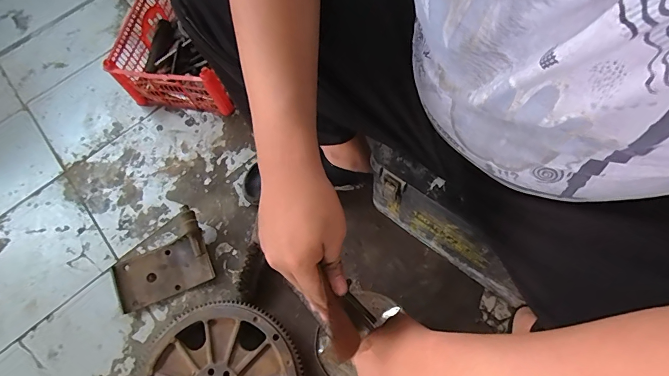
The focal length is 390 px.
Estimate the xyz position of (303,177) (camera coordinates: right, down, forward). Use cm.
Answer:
(-2.8, -1.0, 34.7)

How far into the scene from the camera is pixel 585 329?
290mm

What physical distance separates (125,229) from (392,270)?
592 mm

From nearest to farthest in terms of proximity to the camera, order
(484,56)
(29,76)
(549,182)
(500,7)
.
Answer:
(500,7) < (484,56) < (549,182) < (29,76)

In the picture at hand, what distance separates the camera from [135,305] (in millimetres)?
779

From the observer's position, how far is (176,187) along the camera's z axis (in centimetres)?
89.8

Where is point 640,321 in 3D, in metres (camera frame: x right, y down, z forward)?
(0.212, 0.093, 0.270)

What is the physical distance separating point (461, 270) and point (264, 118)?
56.7 cm

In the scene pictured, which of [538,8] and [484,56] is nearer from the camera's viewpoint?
[538,8]

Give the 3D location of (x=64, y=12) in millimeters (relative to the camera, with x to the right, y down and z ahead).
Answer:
(-759, -493, 1088)

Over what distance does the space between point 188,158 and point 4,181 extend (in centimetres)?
42.6

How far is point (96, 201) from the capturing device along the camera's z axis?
35.12 inches

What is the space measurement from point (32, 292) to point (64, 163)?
0.986ft

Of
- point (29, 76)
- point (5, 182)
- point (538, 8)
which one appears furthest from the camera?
point (29, 76)

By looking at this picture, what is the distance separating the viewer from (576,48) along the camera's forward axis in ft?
0.704

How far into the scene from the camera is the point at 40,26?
1064mm

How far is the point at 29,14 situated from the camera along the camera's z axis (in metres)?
1.070

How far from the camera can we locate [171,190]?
897 millimetres

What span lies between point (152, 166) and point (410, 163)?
2.052ft

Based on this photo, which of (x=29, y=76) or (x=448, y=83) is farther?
(x=29, y=76)

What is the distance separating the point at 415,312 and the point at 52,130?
3.152 feet

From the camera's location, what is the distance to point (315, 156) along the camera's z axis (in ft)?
1.162
